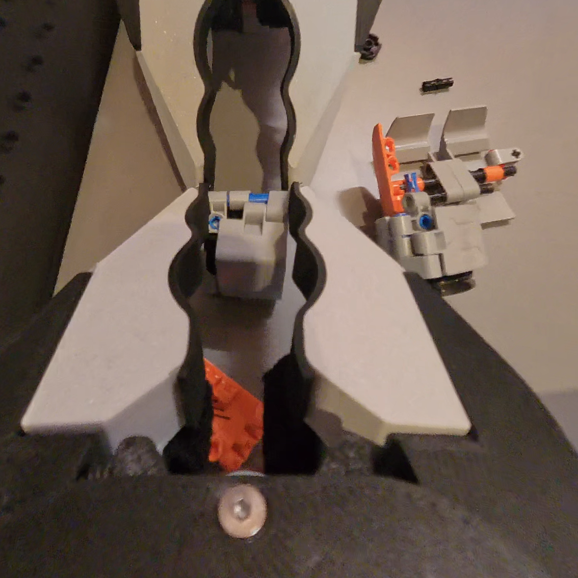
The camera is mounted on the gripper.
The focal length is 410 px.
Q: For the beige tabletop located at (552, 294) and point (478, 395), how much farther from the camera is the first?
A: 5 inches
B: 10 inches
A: A
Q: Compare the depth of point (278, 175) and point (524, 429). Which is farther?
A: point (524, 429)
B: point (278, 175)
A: B
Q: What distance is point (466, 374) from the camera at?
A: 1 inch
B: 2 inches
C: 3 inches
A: C
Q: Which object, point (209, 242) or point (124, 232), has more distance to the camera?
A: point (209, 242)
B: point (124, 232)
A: B
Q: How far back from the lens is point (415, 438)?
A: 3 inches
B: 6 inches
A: A
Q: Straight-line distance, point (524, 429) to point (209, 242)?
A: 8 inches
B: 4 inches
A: B
